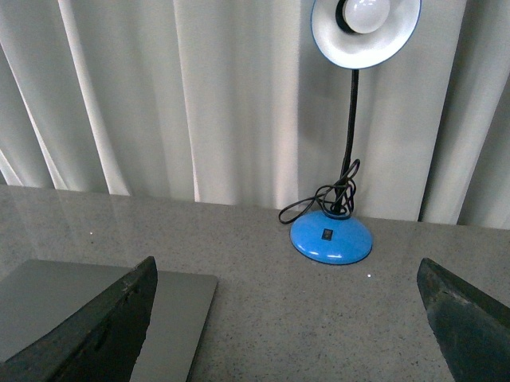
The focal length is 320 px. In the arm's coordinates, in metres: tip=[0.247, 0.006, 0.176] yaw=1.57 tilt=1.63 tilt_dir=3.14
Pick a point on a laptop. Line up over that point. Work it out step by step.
Laptop: at (171, 310)
Spot straight below the gripper: below the image
Error right in the image ≈ -0.123 m
Error up in the image ≈ 0.219 m
Image right, in the arm's axes = (cos(yaw), sin(yaw)) = (cos(1.57), sin(1.57)) = (0.001, 1.000)
Image up, in the arm's axes = (-sin(yaw), cos(yaw)) = (-1.000, 0.001)
Move = error right · image right + error up · image up = -0.123 · (0.001, 1.000) + 0.219 · (-1.000, 0.001) = (-0.219, -0.123) m
Target = tip + move = (0.247, 0.006) + (-0.219, -0.123) = (0.028, -0.117) m
Distance to move = √((-0.219)² + (-0.123)²) = 0.251 m
Already lined up (within 0.02 m)? 0.251 ≥ 0.02, so no
